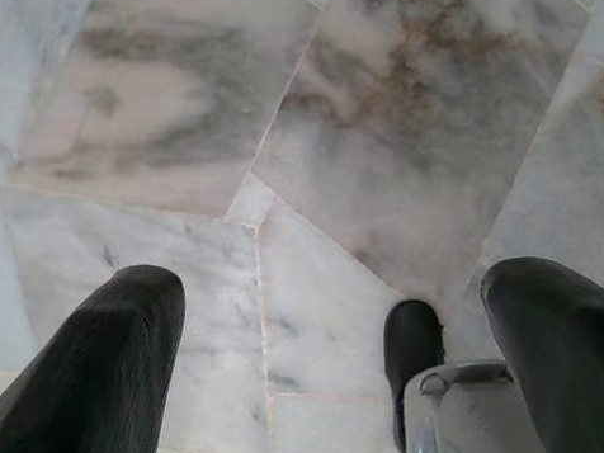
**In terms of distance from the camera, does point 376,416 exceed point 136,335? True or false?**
true

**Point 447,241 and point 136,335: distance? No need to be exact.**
0.59 m

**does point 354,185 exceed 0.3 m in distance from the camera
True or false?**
true

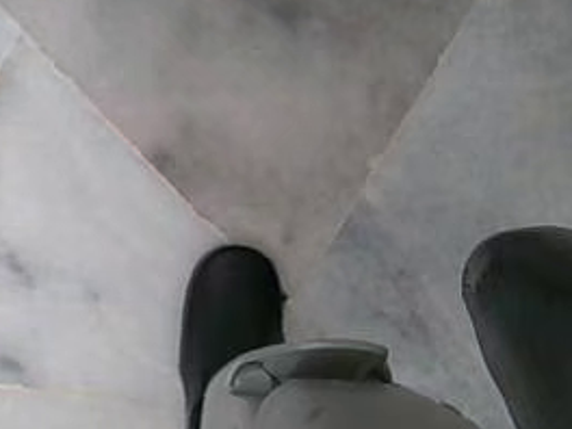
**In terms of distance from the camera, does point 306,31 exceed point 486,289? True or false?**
true

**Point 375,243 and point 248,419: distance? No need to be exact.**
0.33 m

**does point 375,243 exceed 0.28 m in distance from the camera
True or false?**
true

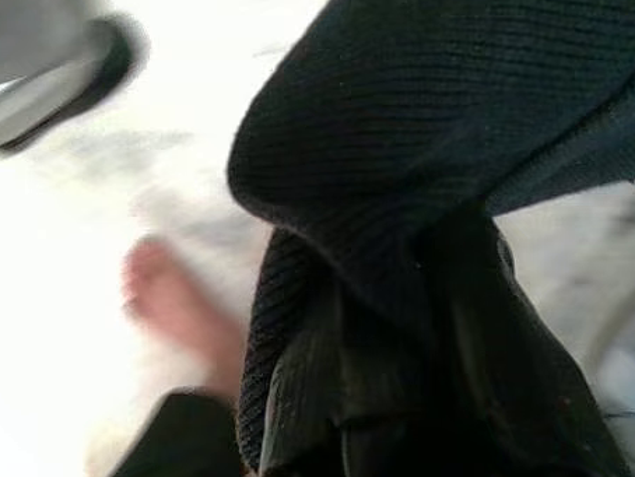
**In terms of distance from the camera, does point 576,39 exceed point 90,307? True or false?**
false

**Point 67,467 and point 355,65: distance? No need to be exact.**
0.84 m

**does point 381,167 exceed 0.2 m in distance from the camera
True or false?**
false

